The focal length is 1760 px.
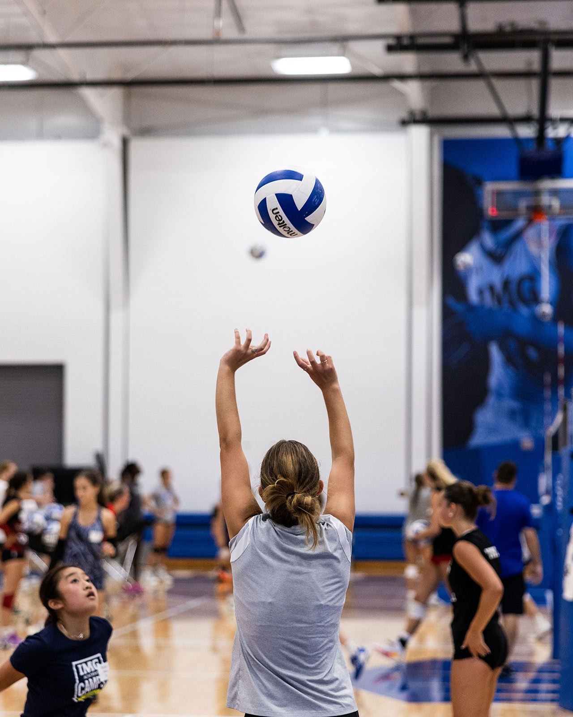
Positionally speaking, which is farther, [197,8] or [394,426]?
[394,426]

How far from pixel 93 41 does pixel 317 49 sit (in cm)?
343

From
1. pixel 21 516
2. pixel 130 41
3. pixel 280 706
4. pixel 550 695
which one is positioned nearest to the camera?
pixel 280 706

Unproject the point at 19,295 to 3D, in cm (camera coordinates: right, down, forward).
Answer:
(-470, -110, 3097)

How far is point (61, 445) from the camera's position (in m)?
30.8

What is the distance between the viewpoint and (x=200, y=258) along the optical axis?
30.5 meters

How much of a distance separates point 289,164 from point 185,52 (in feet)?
10.1

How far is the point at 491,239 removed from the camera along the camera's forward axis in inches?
1170

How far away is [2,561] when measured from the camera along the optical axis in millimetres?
16625

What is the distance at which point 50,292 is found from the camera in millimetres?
30891

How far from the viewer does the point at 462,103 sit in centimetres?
3019

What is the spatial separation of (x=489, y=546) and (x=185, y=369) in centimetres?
2238

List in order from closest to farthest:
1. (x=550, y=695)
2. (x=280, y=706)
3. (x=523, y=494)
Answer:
(x=280, y=706) < (x=550, y=695) < (x=523, y=494)

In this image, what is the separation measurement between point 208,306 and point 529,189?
8.30m

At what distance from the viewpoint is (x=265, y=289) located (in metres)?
30.2

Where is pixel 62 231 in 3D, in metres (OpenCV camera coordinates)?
(-3.93, -2.23, 30.86)

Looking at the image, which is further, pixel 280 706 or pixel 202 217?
pixel 202 217

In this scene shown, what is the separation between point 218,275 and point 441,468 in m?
15.8

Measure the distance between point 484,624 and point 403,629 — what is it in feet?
34.8

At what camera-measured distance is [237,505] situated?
445 centimetres

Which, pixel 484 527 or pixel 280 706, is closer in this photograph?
pixel 280 706

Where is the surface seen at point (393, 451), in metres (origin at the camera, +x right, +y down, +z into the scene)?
(1.79, 1.56, 29.50)

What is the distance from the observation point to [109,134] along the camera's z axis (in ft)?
96.5
